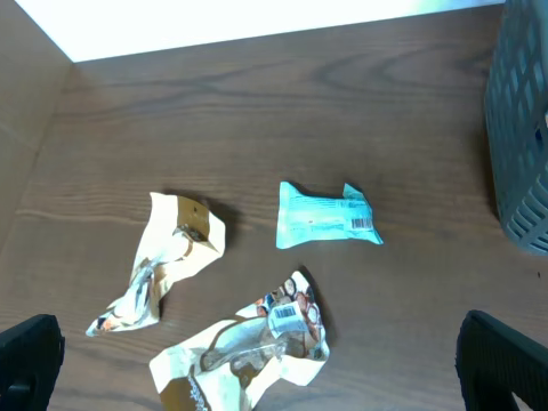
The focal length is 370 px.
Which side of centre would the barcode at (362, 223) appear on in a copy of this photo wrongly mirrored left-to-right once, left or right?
left
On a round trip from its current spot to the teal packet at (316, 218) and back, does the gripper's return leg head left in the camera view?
yes
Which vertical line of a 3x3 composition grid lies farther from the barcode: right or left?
left
